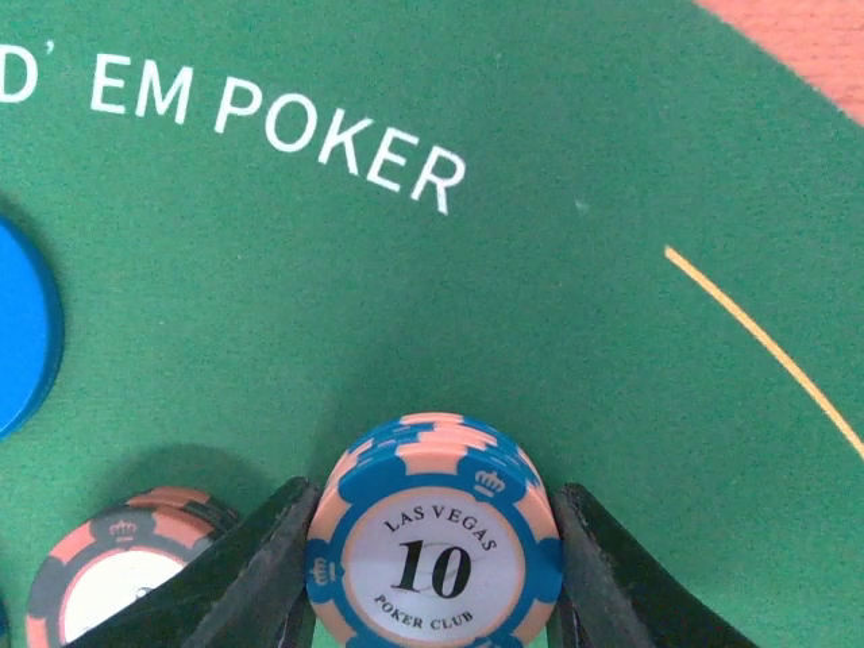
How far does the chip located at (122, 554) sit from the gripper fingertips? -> 5.4 cm
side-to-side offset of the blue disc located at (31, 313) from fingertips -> Left 7.3 cm
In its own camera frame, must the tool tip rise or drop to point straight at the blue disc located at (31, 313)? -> Up
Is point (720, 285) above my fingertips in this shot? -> Yes
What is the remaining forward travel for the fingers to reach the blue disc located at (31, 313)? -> 1.3 cm
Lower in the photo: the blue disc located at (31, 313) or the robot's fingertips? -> The robot's fingertips
